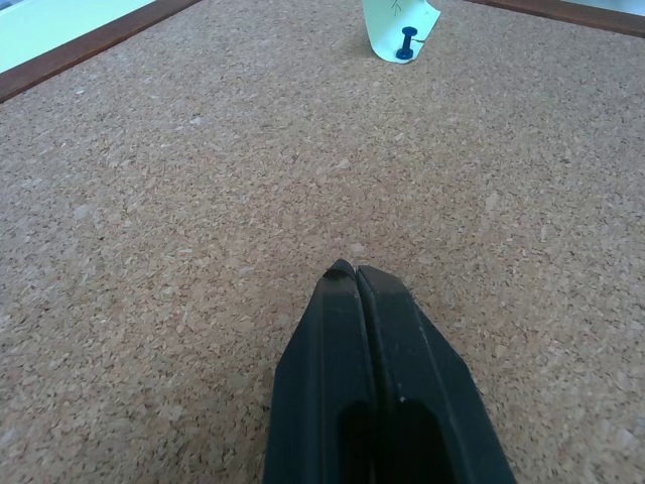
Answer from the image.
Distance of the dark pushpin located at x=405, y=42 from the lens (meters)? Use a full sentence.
From the viewpoint of this photo, the dark pushpin located at x=405, y=42 is 0.174 m away.

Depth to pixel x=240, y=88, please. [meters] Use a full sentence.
The z-distance from the camera to pixel x=240, y=88 is 0.164 m.

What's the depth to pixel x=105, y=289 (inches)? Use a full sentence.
Measured from the camera, pixel x=105, y=289 is 4.2 in away.

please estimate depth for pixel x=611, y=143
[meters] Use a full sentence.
From where the picture was taken, pixel x=611, y=143 is about 0.139 m away.

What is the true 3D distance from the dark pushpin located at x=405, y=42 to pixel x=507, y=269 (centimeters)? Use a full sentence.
The direct distance between the dark pushpin located at x=405, y=42 and pixel x=507, y=269 works out to 11.8 cm.

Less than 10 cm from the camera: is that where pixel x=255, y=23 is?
no

